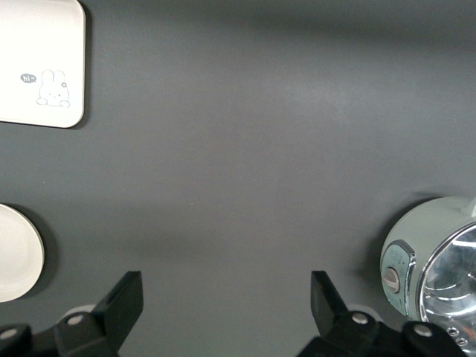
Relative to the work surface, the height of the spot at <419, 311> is 13.7 centimeters.
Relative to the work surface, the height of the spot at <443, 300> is 4.4 centimeters.
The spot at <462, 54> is 0.0 centimeters above the work surface.
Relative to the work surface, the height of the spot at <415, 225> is 6.8 centimeters.
